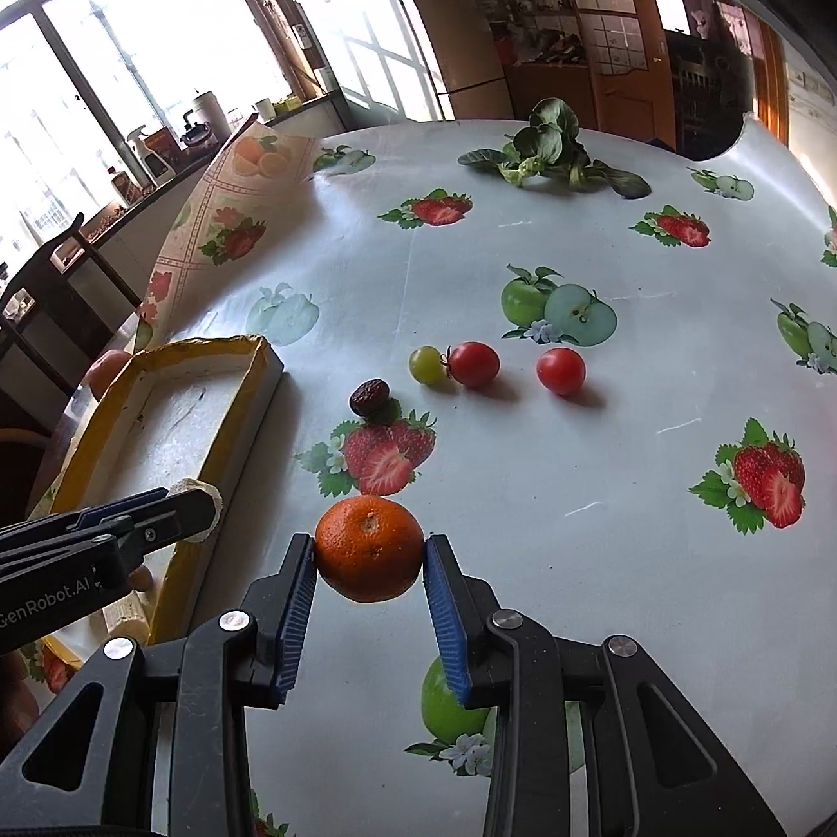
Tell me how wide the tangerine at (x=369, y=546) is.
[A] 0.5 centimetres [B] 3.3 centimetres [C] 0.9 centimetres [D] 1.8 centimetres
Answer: [B] 3.3 centimetres
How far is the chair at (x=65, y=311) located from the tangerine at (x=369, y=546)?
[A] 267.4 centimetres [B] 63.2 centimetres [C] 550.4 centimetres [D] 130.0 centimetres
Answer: [D] 130.0 centimetres
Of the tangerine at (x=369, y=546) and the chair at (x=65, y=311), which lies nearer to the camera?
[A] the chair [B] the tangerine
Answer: [B] the tangerine
